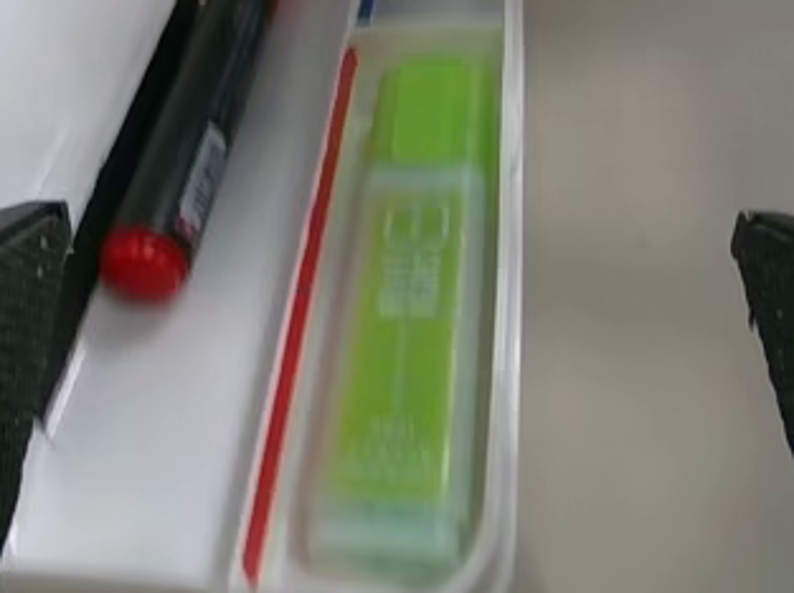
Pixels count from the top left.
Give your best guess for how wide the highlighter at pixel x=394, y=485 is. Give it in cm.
2.3

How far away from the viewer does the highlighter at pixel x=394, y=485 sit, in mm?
153

